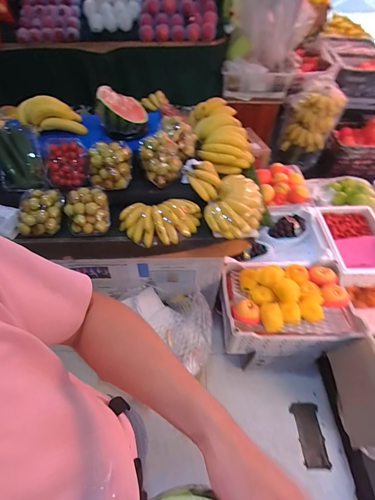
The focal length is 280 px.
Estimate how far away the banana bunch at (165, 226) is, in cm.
87.1
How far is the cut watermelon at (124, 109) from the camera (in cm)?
95.1
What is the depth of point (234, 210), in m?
0.85
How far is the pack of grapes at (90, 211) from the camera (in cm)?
86.2
